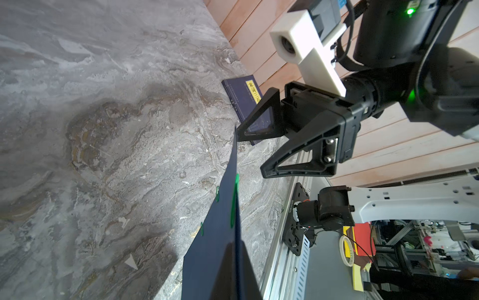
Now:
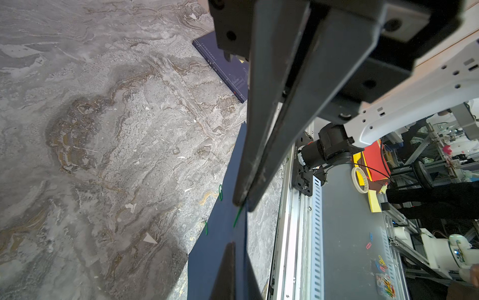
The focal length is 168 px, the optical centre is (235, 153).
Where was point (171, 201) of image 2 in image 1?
[164, 226]
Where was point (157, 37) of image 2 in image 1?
[194, 68]
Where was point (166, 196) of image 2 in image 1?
[160, 219]
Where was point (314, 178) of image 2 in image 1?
[304, 237]
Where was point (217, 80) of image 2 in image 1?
[235, 119]
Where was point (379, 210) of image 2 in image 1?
[361, 289]
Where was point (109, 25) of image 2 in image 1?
[157, 48]
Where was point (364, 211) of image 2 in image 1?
[347, 287]
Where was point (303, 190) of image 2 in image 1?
[292, 248]
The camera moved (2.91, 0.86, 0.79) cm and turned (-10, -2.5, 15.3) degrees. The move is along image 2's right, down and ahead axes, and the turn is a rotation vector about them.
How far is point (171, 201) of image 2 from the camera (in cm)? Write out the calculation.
In image 1: (164, 226)
Lens distortion: small, but non-square pixels can throw off triangulation
Depth by eye ≈ 25.8 cm
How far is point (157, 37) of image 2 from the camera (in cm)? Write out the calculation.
In image 1: (194, 68)
Lens distortion: small, but non-square pixels can throw off triangulation
Depth by eye ≈ 35.5 cm
